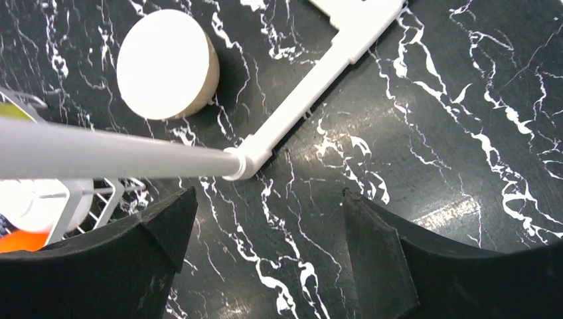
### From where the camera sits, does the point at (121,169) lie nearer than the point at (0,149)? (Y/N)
N

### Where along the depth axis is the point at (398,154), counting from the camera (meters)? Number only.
0.295

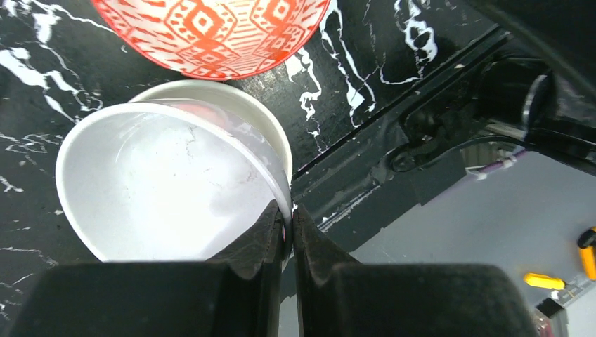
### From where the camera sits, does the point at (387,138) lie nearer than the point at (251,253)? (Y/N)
N

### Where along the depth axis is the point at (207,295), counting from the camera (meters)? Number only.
0.032

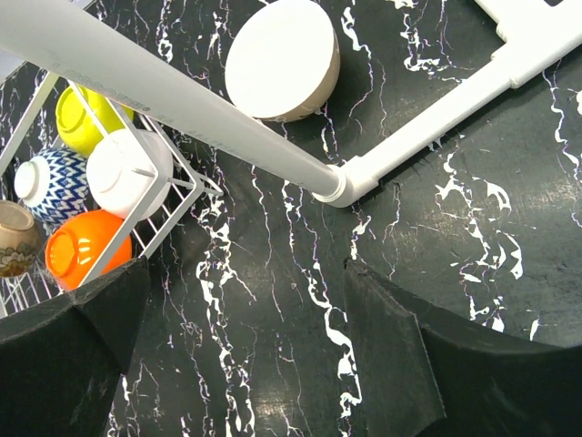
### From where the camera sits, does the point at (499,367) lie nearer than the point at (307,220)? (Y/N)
Y

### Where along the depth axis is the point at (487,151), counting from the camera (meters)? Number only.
0.336

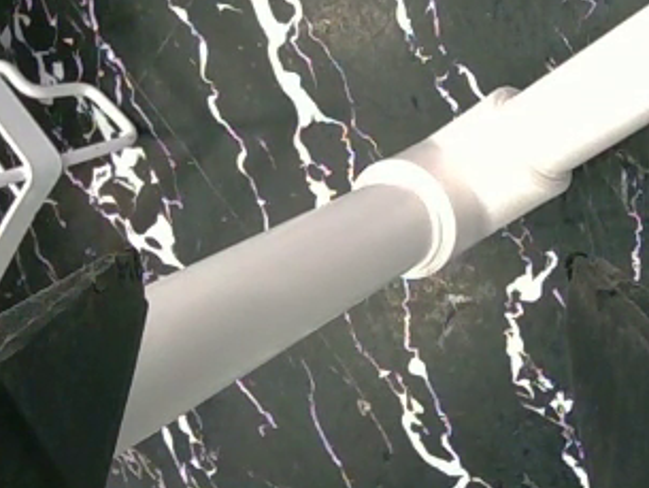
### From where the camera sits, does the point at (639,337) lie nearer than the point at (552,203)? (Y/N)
Y

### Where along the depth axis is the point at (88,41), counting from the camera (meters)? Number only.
0.372

